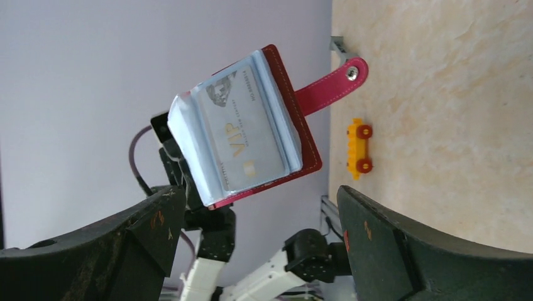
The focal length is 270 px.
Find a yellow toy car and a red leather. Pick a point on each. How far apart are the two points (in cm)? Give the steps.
Yellow toy car: at (359, 131), depth ≈ 50.7 cm
Red leather: at (334, 86), depth ≈ 19.9 cm
Difference across the image ≈ 12.5 cm
Depth difference = 50.7 - 19.9 = 30.8 cm
Straight-line distance = √(difference across the image² + depth difference²) = √(12.5² + 30.8²) = 33.2 cm
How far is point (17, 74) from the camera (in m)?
0.730
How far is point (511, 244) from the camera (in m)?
0.240
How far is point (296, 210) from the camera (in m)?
0.831
